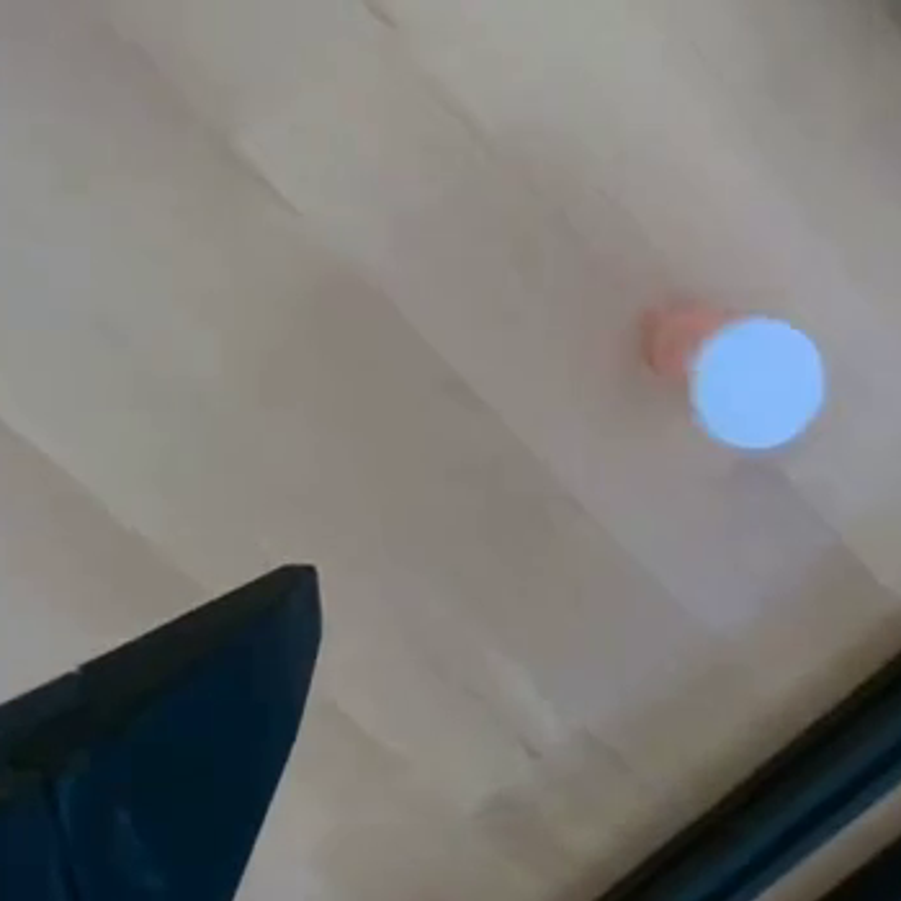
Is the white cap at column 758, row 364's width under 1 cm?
No
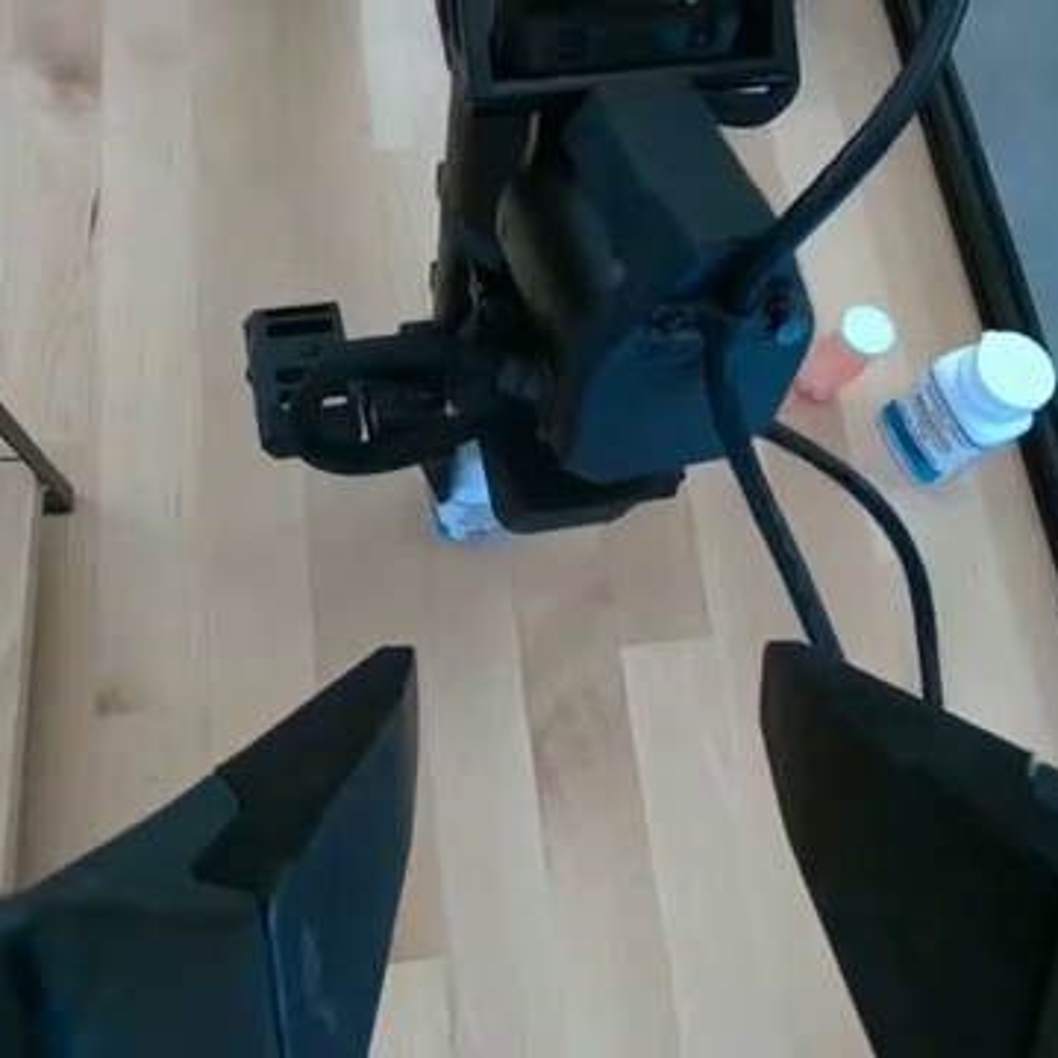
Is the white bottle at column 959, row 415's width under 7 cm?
Yes
